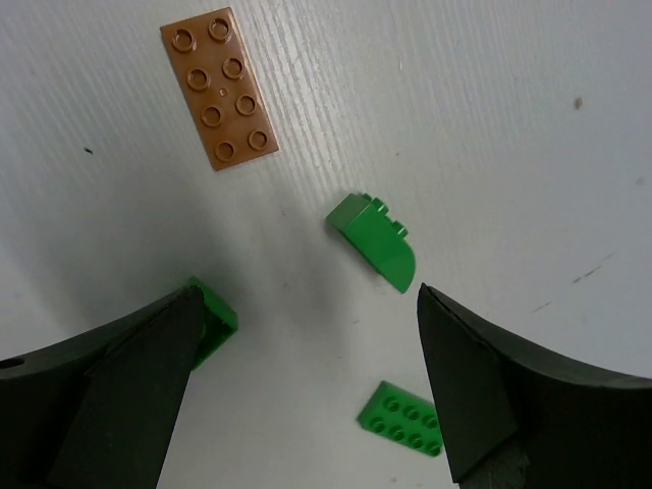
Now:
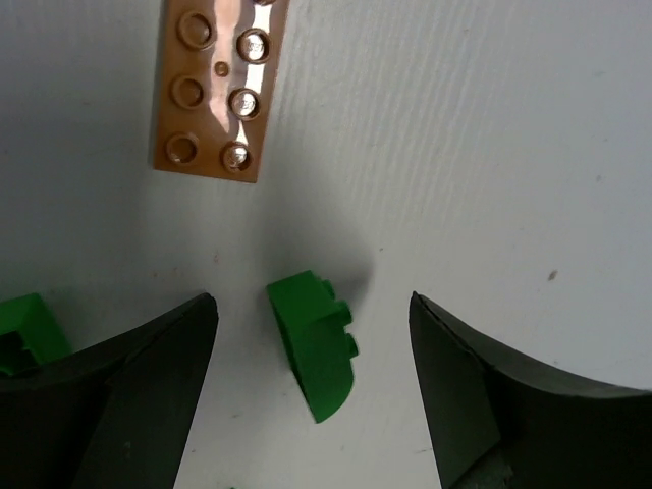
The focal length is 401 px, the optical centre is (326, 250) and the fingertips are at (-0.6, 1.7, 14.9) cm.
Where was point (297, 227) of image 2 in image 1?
[326, 166]
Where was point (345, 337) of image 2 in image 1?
[394, 225]
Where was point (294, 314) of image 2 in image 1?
[353, 227]
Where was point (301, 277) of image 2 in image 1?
[346, 201]
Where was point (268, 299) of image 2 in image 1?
[331, 225]
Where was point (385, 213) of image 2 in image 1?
[384, 126]
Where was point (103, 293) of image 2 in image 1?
[227, 264]
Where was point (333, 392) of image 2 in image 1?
[403, 266]
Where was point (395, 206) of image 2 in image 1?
[390, 118]
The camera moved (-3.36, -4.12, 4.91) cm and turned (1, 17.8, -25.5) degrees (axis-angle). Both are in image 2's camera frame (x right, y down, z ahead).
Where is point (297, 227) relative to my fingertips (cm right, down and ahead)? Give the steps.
Match in image 1: (326, 166)
Lens distortion: small
With the camera's turn undone = (326, 166) rotated by (-1, -17.8, 25.5) degrees = (239, 151)
Shift in y = 151 - 227 = -76 px
Pixels from centre = 151 - 250 = -99 px
Depth = (focal length * move down - pixels from centre * move ahead) / shift = (401 * (-4.12) - (-99) * 4.91) / (-76) = (-1652.12 - (-486.09)) / (-76) = -1166.03 / (-76) = 15.3 cm
Right of the camera = (x - centre x) * depth / focal length = (297 - 326) * 15.3 / 401 = -1.1 cm
Down from the camera = (y - centre y) * depth / focal length = (227 - 250) * 15.3 / 401 = -0.9 cm
From the fingertips = (right, down, depth) - fingertips = (-1.1, -0.9, 15.3) - (-0.6, 1.7, 14.9) = (-0.5, -2.6, 0.4) cm
Would closing now pinch that exact spot? no
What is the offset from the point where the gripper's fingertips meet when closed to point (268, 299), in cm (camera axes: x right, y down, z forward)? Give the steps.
Match in image 1: (331, 225)
Lens distortion: small
With the camera's turn undone = (331, 225) rotated by (-1, -17.8, 25.5) degrees = (217, 208)
Shift in y = 208 - 299 = -91 px
Pixels from centre = 208 - 250 = -42 px
Depth = (focal length * move down - pixels from centre * move ahead) / shift = (401 * (-4.12) - (-42) * 4.91) / (-91) = (-1652.12 - (-206.22)) / (-91) = -1445.9 / (-91) = 15.9 cm
Right of the camera = (x - centre x) * depth / focal length = (268 - 326) * 15.9 / 401 = -2.3 cm
Down from the camera = (y - centre y) * depth / focal length = (299 - 250) * 15.9 / 401 = 1.9 cm
From the fingertips = (right, down, depth) - fingertips = (-2.3, 1.9, 15.9) - (-0.6, 1.7, 14.9) = (-1.7, 0.2, 1.0) cm
Would closing now pinch that exact spot? yes
